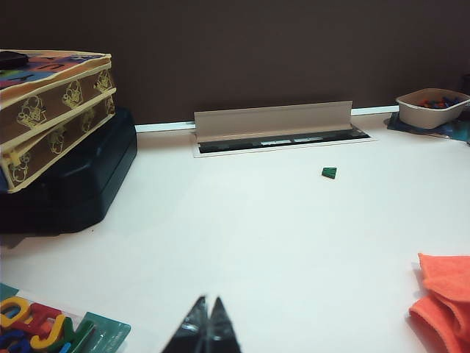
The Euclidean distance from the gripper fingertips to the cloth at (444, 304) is 0.326 meters.
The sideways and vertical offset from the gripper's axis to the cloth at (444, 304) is 0.208 meters right and 0.190 meters down.
